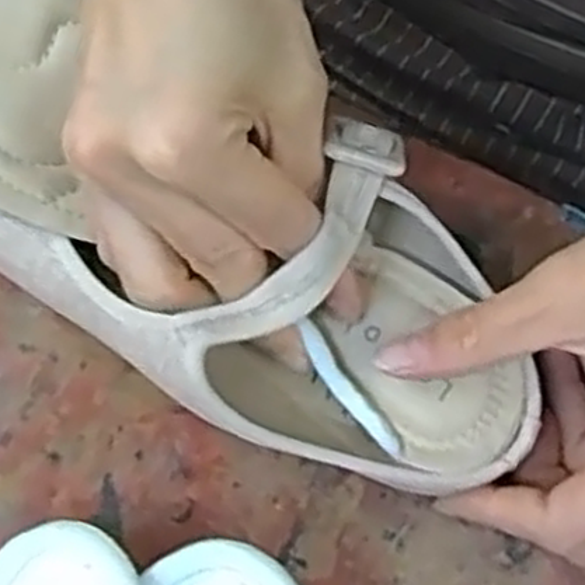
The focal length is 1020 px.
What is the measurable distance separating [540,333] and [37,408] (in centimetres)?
15.7

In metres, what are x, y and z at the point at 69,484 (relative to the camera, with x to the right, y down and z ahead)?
(-0.069, 0.060, 0.318)

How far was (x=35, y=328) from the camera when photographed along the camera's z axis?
0.329 metres

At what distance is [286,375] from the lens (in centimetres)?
31.8

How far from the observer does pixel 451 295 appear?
30.7cm

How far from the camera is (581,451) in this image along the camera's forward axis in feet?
1.023

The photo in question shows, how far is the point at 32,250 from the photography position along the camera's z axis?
11.99 inches

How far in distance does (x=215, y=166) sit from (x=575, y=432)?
14.4 cm

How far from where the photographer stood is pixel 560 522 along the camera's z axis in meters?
0.280

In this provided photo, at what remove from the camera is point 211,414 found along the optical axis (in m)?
0.289

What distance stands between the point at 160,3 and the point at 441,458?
0.148 metres

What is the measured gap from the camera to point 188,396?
0.286m

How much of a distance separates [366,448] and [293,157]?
9.1 centimetres

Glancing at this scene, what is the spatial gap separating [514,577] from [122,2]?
20.4 cm

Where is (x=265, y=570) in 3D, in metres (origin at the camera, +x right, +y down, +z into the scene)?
(-0.007, 0.075, 0.278)

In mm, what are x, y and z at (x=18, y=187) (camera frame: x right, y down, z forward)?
(-80, -31, 298)

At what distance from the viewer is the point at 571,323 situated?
0.899 ft

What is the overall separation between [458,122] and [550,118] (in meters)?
0.038
